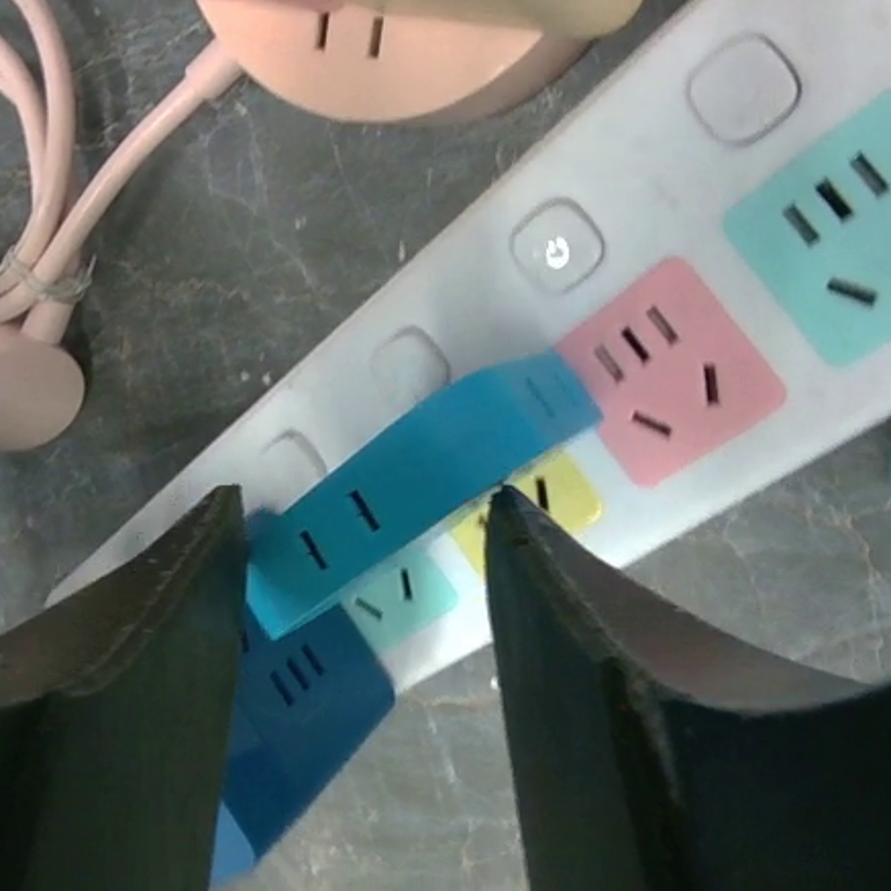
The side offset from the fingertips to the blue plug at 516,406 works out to 0.9 inches to the right.
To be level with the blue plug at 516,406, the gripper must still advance 0.3 inches.
